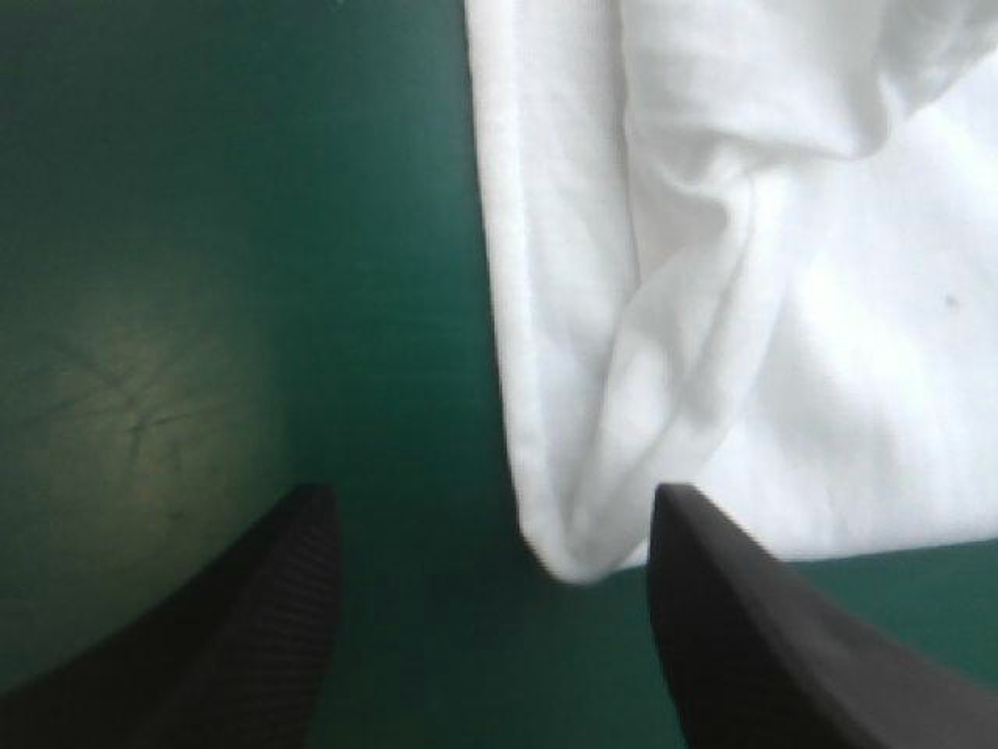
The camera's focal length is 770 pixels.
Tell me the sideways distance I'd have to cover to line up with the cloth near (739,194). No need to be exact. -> 4 cm to the right
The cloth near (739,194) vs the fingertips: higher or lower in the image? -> higher
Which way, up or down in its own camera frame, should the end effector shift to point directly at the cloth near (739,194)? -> up
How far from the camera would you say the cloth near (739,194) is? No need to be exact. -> 14 cm
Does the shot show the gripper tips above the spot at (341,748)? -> yes
